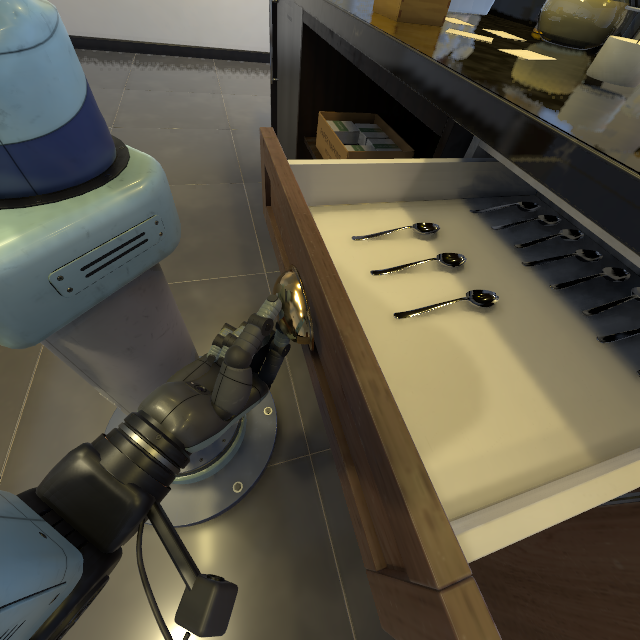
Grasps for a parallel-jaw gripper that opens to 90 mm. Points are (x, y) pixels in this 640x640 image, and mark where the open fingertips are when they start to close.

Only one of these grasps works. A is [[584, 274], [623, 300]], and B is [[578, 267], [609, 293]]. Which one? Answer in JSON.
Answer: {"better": "B", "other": "blocked"}

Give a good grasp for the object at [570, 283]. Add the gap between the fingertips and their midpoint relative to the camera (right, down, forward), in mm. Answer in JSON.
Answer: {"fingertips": [[577, 274], [594, 288]], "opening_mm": 27, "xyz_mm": [370, -54, 402]}

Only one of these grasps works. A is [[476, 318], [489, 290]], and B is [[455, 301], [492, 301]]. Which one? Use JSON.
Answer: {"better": "A", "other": "too_narrow"}

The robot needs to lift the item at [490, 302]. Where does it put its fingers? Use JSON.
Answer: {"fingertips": [[449, 296], [460, 314]]}

